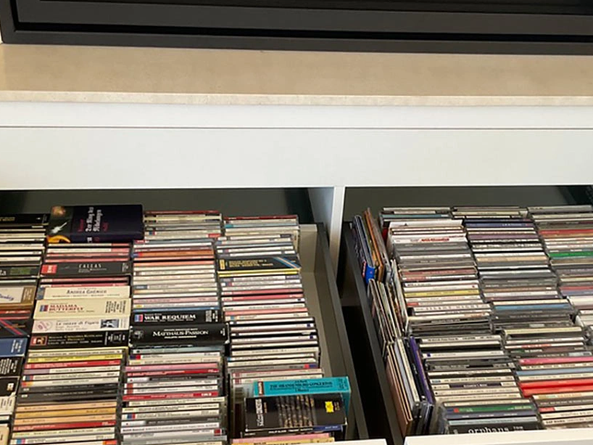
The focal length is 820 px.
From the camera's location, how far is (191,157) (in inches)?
53.1

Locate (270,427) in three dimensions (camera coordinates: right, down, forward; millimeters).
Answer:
(-32, 260, 1040)

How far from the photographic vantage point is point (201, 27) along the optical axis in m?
1.43

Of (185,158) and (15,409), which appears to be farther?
(185,158)

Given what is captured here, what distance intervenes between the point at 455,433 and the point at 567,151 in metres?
0.61

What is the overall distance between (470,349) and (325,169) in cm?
40

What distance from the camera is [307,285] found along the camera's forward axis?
144 cm

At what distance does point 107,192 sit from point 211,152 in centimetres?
40

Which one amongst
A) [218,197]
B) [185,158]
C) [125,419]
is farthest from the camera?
[218,197]

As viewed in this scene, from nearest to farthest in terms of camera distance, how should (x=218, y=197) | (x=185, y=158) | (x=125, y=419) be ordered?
(x=125, y=419) < (x=185, y=158) < (x=218, y=197)

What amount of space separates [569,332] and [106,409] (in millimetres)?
670

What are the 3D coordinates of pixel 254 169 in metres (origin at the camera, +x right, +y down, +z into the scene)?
(-0.07, -0.09, 1.37)

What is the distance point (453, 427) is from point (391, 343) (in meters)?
0.19

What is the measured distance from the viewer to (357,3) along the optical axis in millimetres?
1459

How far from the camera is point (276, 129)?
4.38 feet

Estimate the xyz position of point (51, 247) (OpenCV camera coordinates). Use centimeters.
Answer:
(-38, 4, 132)

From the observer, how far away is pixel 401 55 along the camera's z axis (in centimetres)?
145

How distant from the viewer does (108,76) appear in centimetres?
131

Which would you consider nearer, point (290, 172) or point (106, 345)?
point (106, 345)

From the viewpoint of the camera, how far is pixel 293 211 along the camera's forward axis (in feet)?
5.39

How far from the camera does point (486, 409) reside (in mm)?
1075

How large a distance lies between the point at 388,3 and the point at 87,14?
0.52m

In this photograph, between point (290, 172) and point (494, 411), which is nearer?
point (494, 411)
